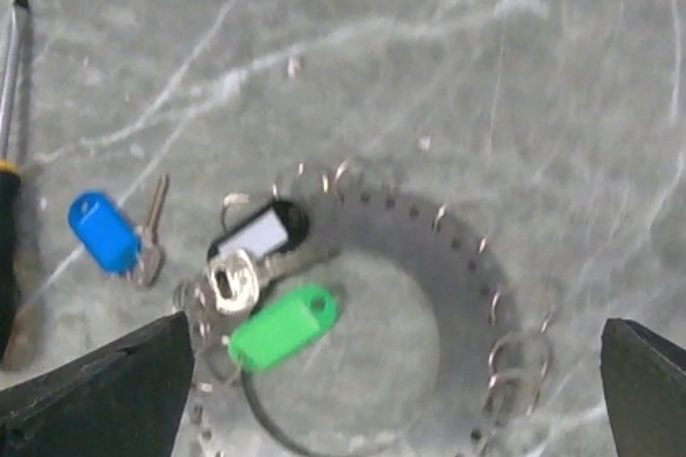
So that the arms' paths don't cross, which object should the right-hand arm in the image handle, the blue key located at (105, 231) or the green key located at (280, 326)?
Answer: The green key.
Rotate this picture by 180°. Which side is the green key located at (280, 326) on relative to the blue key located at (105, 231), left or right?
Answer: Left.
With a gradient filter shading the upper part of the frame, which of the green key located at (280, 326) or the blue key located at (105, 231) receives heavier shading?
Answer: The blue key.
